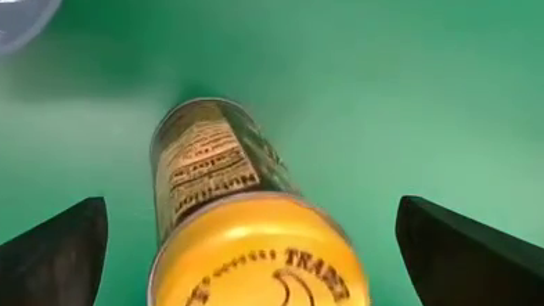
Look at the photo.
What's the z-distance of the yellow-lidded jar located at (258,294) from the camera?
3.6 inches.

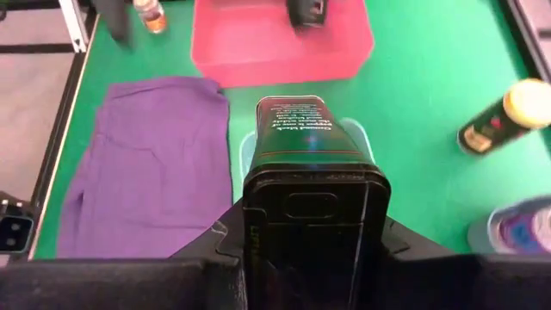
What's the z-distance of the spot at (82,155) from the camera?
16.4 inches.

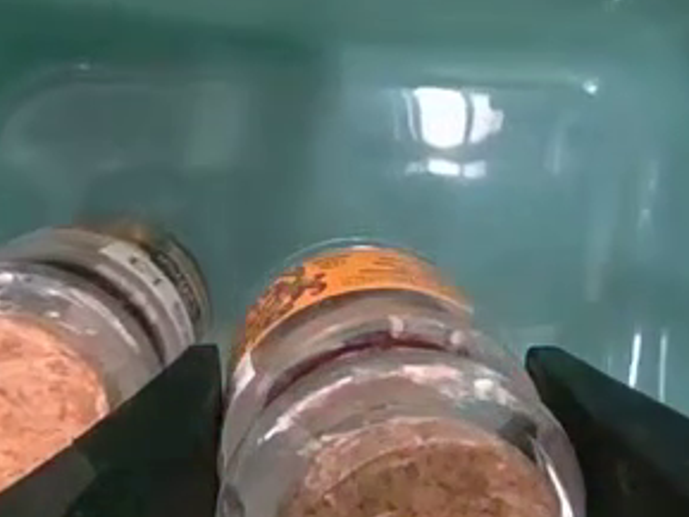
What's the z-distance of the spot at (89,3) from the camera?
4.4 inches.

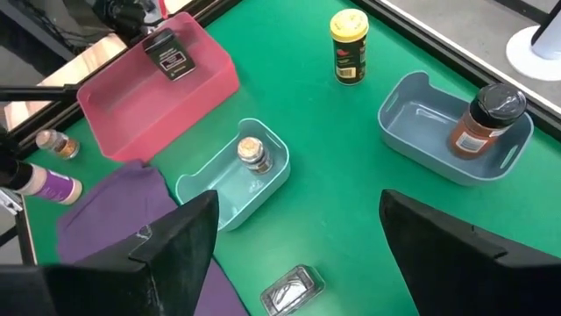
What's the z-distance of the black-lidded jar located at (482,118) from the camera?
11.7 inches.

